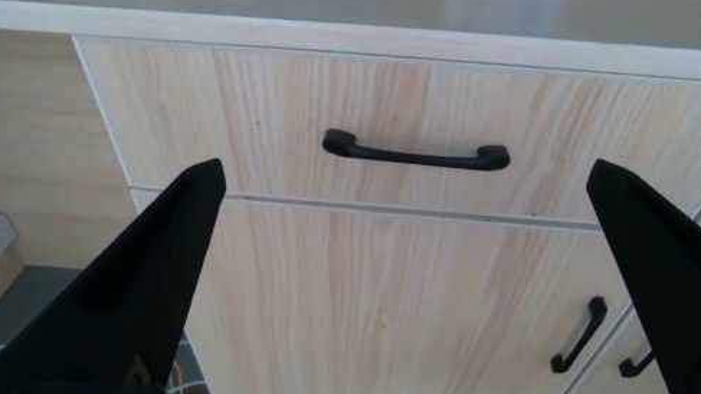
How much farther off is the point at [354, 173] than the point at [459, 74] (centimetres)? Tell me briefly. Roughly 6 cm.
How far does the camera sit from the point at [655, 94] (centimetres)? Tell me briefly. Looks like 27 cm.
Give me the depth of the point at [621, 53]. Measure in centimetres. Tell me briefly. Somewhere near 26 cm.
Give the depth of the point at [216, 84] relative to the camera. Measure in centimetres. Answer in a sentence. The point at [216, 84] sits about 30 cm away.
Roughly how far is the point at [330, 94] from the point at [115, 97] in the actual scene (centimetres)? Tell me briefly. Around 14 cm.
